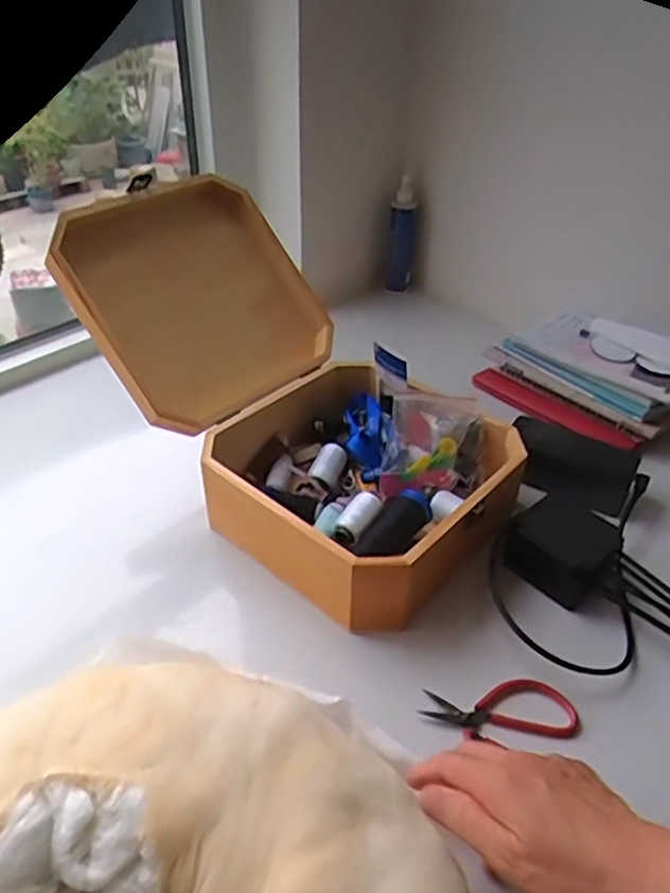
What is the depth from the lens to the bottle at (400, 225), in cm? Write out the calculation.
Edge pixels: (408, 173), (397, 291)
True span across the line of sight ≈ 18.0 cm
Span in pixels = √((408 - 397)² + (291 - 173)²) = 119 px
Focal length ≈ 670 px
Depth = focal length × true span / span in pixels = 670 × 18.0 / 119 = 101.3 cm
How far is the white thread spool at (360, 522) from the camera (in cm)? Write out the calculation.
Edge pixels: (374, 494), (337, 542)
True span across the line of sight ≈ 5.6 cm
Span in pixels = √((374 - 337)² + (542 - 494)²) = 61 px
Depth = focal length × true span / span in pixels = 670 × 5.6 / 61 = 61.5 cm
